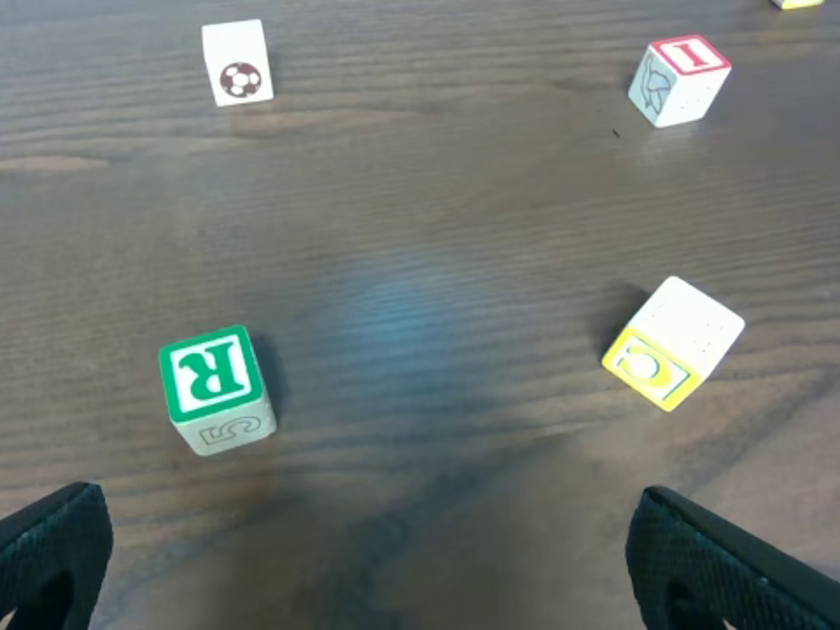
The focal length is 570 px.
In terms of actual size, which is smaller: the cube at column 685, row 67 or the yellow-sided block at column 646, row 366? Return JSON.
Answer: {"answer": "yellow-sided block"}
Where is the cube at column 685, row 67 vertically in the frame compared to the yellow-sided block at column 646, row 366, up or down? Return JSON.
Answer: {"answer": "up"}
Which way does the cube at column 685, row 67 need to move, left or right, to be horizontally centred in the photo? Return JSON.
Answer: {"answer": "left"}
State which way the yellow-sided block at column 646, row 366 must move sideways for it to be horizontally centred in the photo. Return JSON.
Answer: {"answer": "left"}
